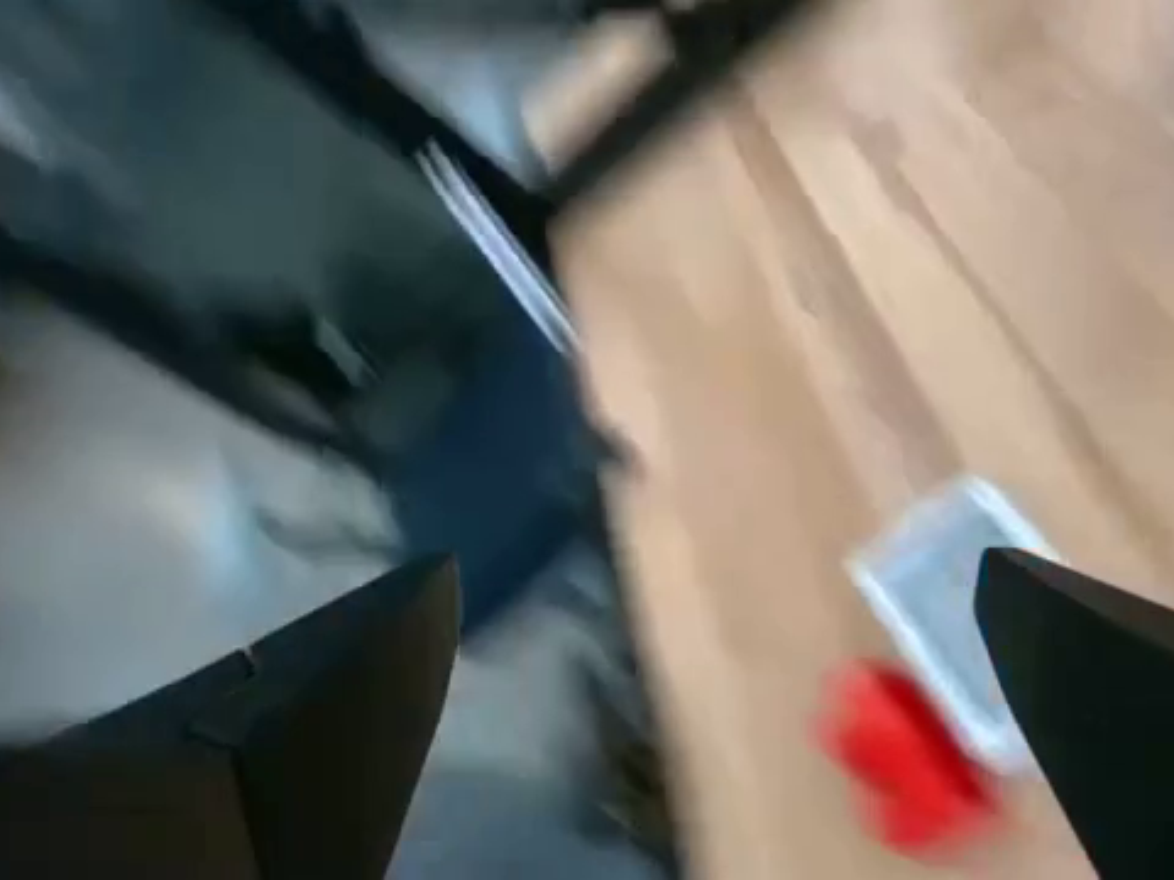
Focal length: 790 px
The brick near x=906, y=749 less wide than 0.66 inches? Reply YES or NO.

NO

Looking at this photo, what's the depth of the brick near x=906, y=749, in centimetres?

28

